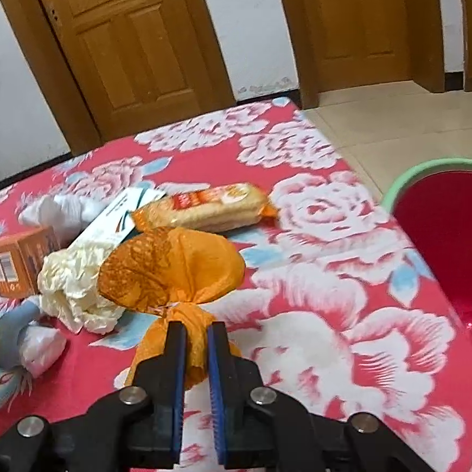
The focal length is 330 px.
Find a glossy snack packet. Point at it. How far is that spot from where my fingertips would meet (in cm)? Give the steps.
Where the fingertips would meet: pixel (196, 339), depth ≈ 12.9 cm
Glossy snack packet: pixel (203, 210), depth ≈ 22.8 cm
Ahead = object depth - fingertip depth = 22.8 - 12.9 = 9.9 cm
Right of the fingertips ≈ 0.6 cm
Down from the fingertips ≈ -6.2 cm
Straight-line distance = √(ahead² + right² + down²) = √(9.9² + 0.6² + (-6.2)²) = 11.7 cm
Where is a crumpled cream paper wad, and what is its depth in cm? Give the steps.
Location: (78, 283)
Edge pixels: (71, 247), (85, 329)
Span in the image = √((85 - 71)² + (329 - 247)²) = 83 px
Actual span ≈ 5.3 cm
Distance from the camera = focal length × actual span / span in the image = 330 × 5.3 / 83 = 21.1 cm
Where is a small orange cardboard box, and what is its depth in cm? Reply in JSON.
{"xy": [18, 264], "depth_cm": 22.2}
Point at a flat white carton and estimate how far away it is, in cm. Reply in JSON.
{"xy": [116, 218], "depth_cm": 27.2}
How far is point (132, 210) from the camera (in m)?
0.27
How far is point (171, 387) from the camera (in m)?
0.08
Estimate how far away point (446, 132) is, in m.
1.16
